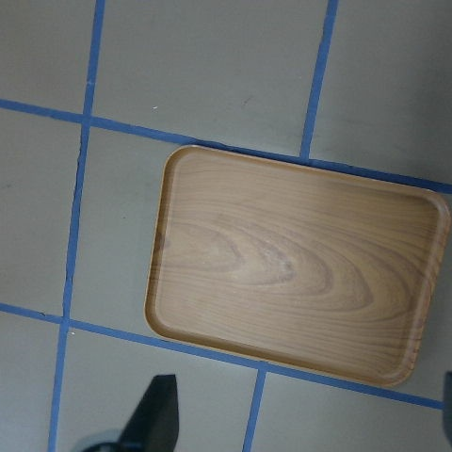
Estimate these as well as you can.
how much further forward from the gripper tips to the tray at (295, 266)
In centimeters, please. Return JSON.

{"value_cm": 31.9}

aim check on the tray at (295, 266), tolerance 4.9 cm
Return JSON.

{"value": true}

